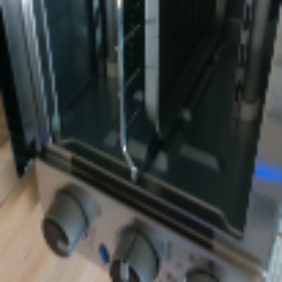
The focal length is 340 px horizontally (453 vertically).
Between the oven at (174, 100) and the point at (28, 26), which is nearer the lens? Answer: the point at (28, 26)
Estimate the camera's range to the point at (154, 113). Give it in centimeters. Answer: 26.3 cm
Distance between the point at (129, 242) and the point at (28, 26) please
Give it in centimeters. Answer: 14.2 cm
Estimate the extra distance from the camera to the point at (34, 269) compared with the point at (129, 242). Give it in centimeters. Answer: 9.7 cm
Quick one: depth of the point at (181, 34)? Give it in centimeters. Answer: 29.6 cm
